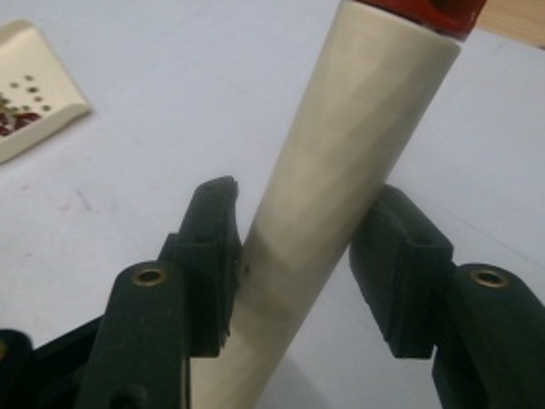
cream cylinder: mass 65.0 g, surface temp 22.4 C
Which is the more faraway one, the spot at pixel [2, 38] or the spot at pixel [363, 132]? The spot at pixel [2, 38].
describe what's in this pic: Two dark gripper fingers are on either side of a cream cylinder with a red end, over a whitish surface with a pale holed object at the left.
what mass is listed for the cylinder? 65.0 g
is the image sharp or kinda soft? a bit soft and grainy
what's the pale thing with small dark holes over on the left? looks like a soap dish or tray
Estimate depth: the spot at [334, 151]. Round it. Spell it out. Eight centimetres.
